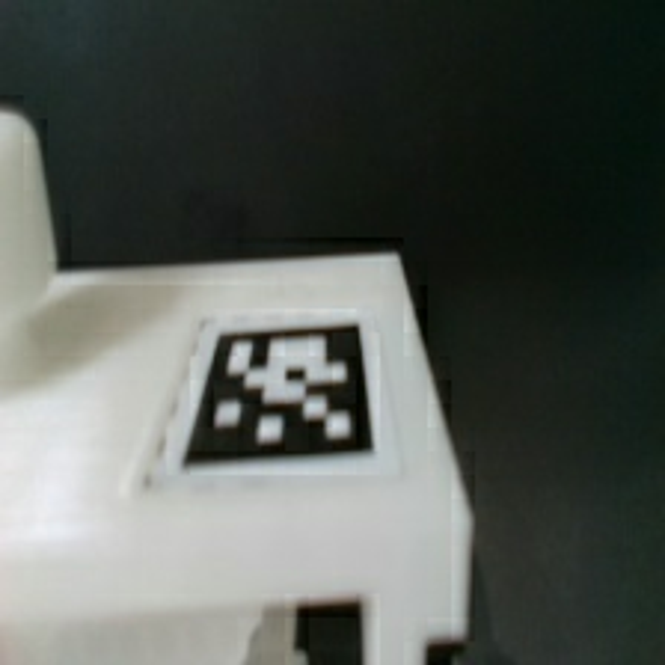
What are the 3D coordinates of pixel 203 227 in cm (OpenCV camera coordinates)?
(-2.7, -1.2, 9.5)

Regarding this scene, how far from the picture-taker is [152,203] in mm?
95

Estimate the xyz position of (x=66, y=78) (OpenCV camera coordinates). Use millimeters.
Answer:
(-53, -28, 92)

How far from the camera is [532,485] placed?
0.102 m

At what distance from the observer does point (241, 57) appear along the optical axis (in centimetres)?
9.1

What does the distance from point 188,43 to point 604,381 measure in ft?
0.304

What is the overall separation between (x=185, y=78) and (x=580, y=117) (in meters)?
0.077

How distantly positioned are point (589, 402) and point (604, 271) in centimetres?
1.6

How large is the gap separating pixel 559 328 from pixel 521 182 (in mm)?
19

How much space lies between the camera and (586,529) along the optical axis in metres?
0.103

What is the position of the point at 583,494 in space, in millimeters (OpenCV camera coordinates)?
(53, 20, 102)

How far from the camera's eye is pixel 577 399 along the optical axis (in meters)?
0.099

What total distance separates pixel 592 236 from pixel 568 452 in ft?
0.086

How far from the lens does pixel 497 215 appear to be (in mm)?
94

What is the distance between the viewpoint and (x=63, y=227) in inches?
3.79

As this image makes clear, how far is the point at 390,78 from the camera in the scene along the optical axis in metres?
0.091

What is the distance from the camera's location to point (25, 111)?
0.094 meters

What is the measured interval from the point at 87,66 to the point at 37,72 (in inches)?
0.41
